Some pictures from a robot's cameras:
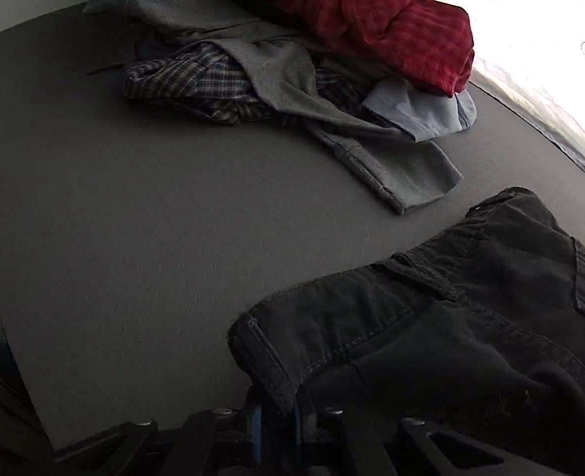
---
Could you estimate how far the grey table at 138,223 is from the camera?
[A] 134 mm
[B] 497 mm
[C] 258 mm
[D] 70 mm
[C]
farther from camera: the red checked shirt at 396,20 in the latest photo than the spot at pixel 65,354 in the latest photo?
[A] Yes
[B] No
[A]
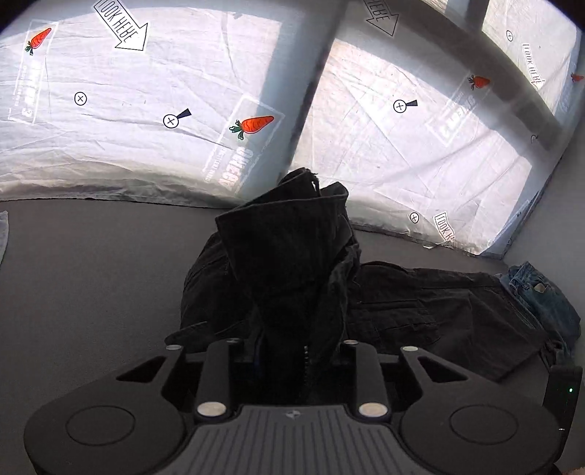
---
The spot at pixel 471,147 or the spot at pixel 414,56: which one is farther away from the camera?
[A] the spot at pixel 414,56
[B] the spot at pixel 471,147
[B]
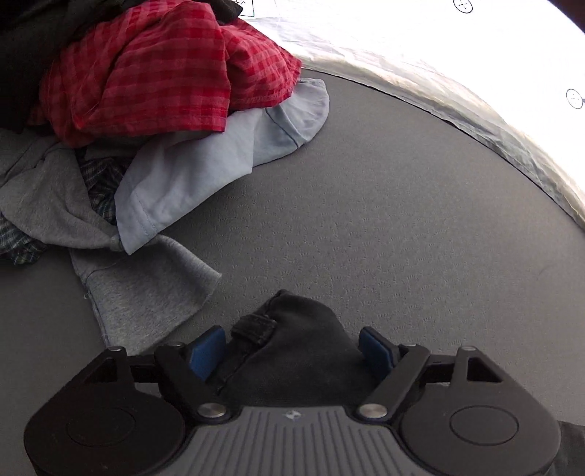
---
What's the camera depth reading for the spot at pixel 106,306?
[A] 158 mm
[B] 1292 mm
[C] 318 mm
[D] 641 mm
[A]
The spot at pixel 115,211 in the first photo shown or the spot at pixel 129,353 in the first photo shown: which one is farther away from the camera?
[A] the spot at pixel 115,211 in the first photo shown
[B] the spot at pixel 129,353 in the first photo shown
[A]
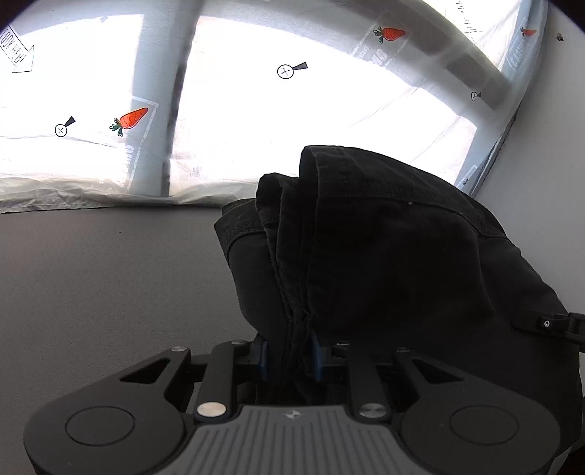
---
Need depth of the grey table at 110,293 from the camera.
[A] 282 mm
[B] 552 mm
[A]
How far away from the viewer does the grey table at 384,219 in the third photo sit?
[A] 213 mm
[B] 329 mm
[A]
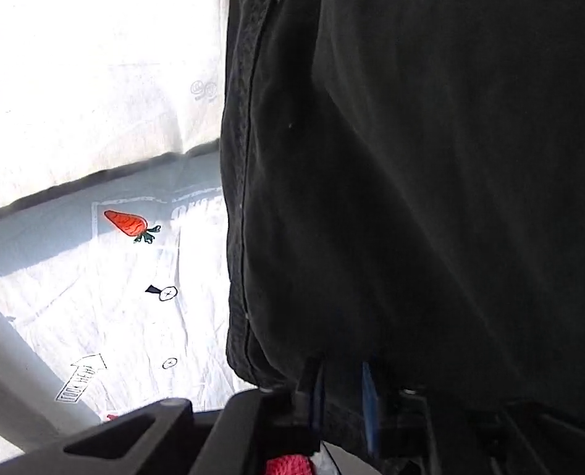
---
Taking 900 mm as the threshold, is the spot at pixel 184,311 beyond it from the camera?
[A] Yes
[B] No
[B]
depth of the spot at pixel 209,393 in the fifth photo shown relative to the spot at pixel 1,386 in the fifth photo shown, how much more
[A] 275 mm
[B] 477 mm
[A]
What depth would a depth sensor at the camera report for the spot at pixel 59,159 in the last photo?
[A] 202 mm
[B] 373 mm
[B]
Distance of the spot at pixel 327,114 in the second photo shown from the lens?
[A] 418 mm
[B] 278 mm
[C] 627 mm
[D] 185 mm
[A]
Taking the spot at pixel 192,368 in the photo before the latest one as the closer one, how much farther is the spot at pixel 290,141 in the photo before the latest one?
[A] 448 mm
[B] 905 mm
[A]
